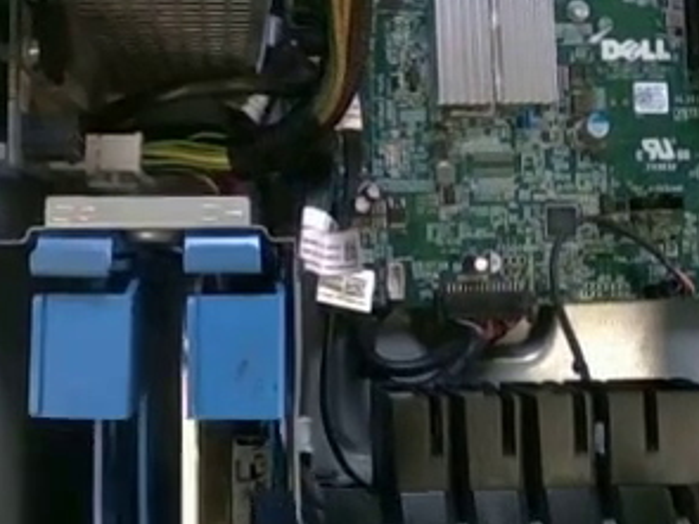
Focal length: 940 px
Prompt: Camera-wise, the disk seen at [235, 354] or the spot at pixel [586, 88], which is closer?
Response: The disk seen at [235, 354].

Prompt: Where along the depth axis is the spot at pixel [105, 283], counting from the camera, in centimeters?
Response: 19.8 centimeters.

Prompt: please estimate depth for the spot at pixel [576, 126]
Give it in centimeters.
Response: 34.8 centimeters.

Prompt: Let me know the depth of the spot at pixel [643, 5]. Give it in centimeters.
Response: 35.1 centimeters.

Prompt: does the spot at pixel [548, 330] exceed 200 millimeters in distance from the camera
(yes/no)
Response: Yes.

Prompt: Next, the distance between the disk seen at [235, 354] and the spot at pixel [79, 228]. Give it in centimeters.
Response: 4.2 centimeters.

